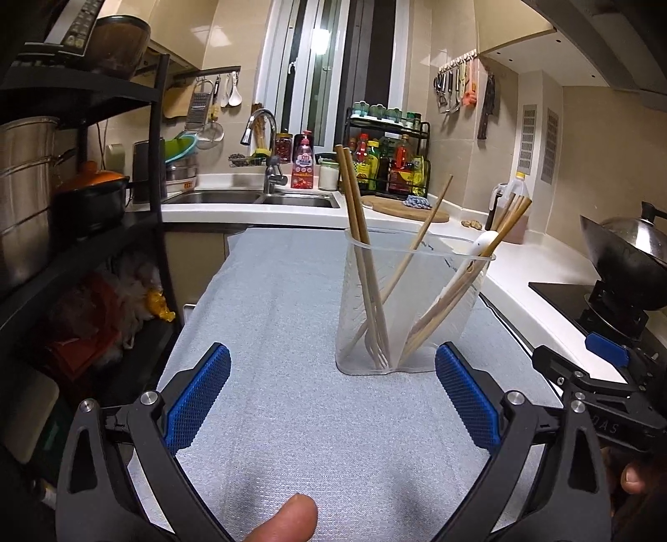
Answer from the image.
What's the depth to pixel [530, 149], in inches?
Roughly 26.6 in from the viewpoint.
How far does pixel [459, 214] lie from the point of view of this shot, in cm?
It's 87.4 cm away.
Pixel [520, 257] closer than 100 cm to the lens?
yep
